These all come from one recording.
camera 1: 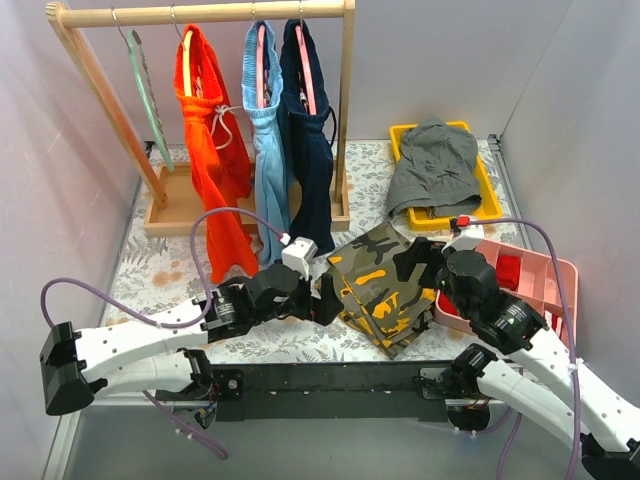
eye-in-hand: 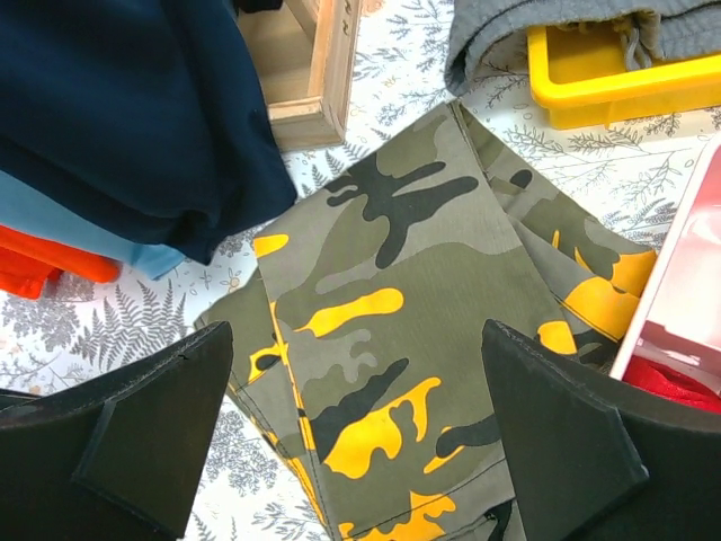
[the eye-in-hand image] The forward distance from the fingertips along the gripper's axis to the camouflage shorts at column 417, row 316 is 3.7 inches.
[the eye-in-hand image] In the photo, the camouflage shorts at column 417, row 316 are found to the right of the gripper.
